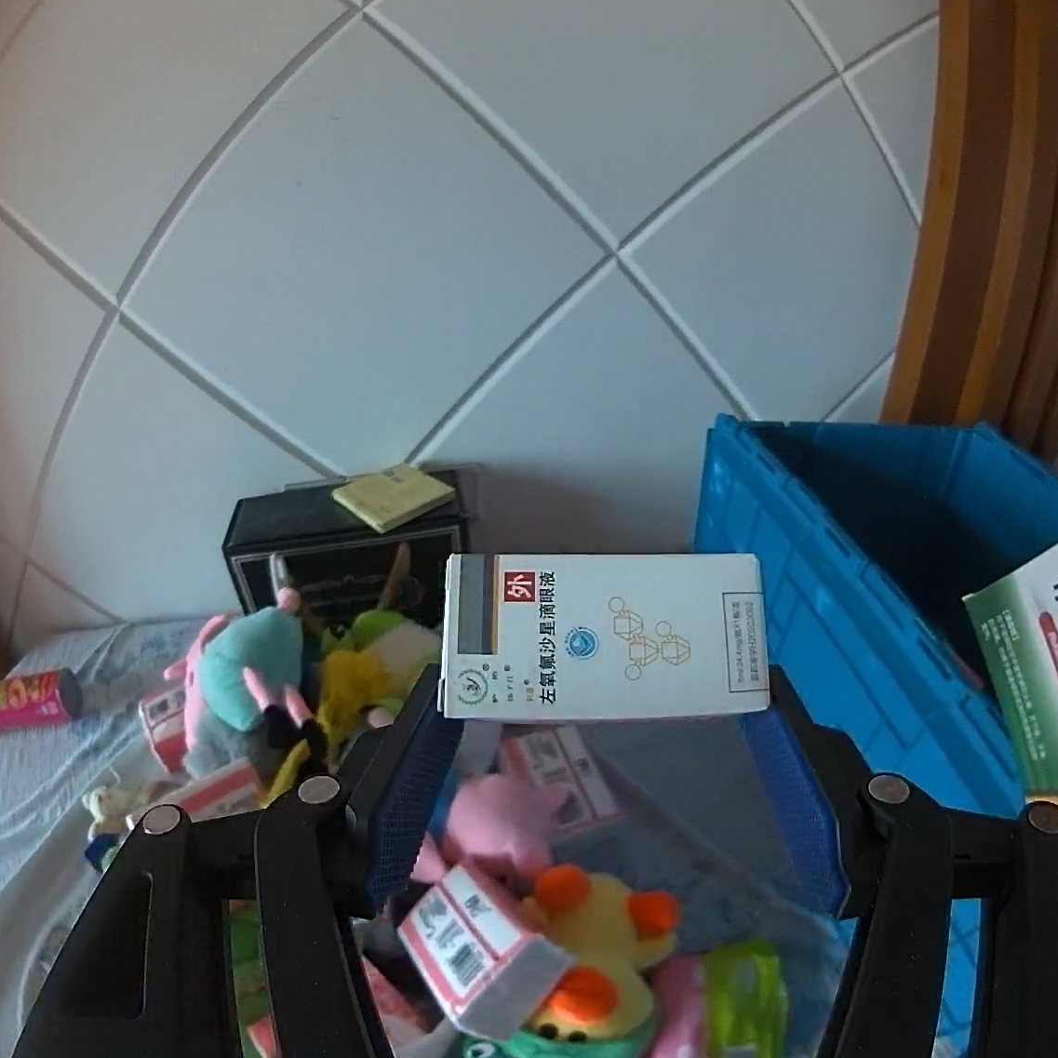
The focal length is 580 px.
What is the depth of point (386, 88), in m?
0.44
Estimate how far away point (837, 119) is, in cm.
58.8
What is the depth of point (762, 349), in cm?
75.6
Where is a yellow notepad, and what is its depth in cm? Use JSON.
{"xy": [394, 496], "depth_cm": 60.4}
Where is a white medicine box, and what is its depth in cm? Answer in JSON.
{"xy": [603, 634], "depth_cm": 10.2}
